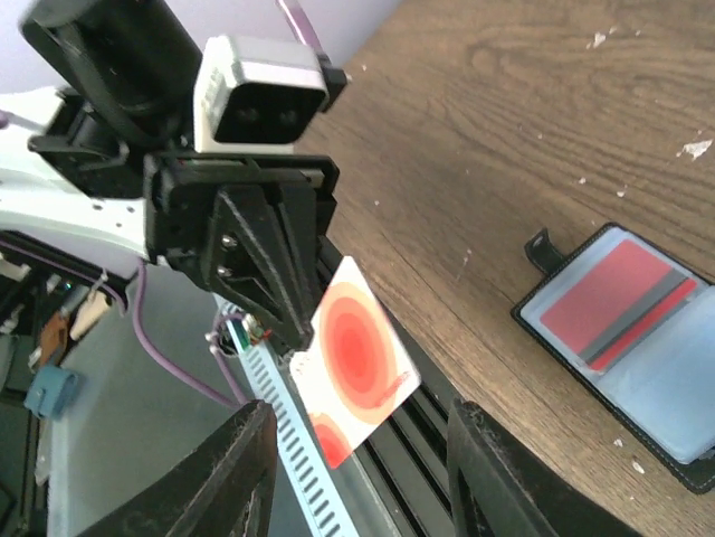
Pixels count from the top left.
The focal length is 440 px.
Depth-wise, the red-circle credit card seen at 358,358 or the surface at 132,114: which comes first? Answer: The red-circle credit card seen at 358,358
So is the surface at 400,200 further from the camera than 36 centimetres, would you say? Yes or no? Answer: Yes
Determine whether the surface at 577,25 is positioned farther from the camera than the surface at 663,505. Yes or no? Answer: Yes
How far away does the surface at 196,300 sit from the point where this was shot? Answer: Approximately 62.6 centimetres
